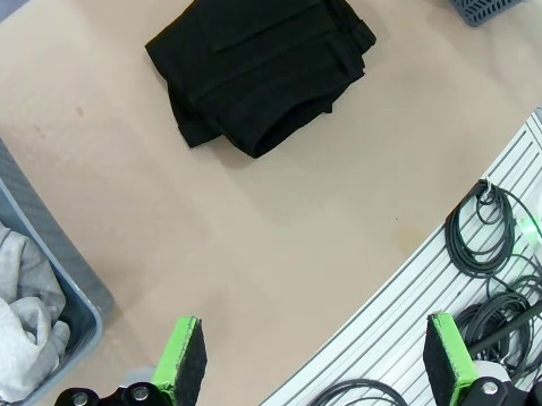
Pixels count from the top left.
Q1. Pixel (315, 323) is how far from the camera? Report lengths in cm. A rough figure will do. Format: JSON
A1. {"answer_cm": 49}

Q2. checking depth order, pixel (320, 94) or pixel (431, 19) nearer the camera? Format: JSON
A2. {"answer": "pixel (320, 94)"}

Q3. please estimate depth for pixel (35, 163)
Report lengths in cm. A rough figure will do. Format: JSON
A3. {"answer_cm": 43}

